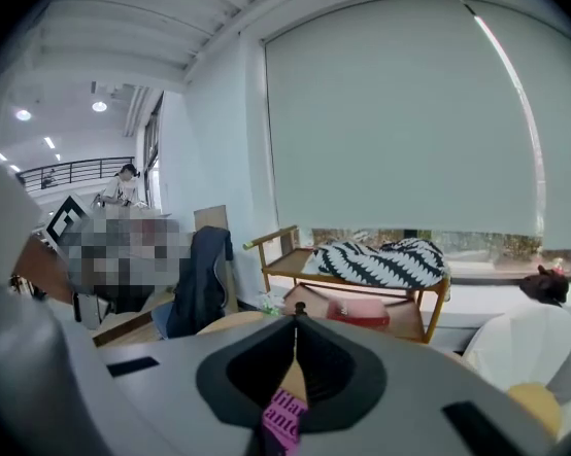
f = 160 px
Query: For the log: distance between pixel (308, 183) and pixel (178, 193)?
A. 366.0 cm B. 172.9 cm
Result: B
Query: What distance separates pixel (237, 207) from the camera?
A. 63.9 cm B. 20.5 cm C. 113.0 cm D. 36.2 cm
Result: C
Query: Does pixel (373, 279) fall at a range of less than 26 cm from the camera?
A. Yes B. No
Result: B
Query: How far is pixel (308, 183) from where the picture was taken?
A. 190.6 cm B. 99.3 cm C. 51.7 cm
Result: B
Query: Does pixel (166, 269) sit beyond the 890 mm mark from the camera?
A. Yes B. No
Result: A
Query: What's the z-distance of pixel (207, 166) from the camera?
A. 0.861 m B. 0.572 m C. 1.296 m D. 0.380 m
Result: C
